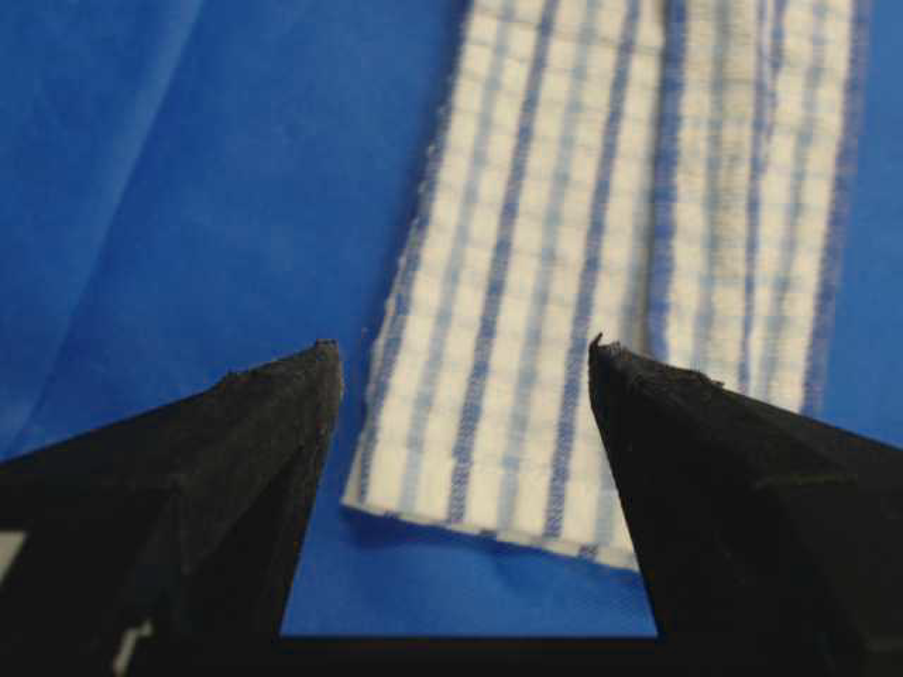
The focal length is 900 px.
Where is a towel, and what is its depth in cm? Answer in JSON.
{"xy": [565, 254], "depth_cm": 27.6}
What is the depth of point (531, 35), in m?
0.297
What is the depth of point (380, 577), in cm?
24.6
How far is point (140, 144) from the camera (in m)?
0.281
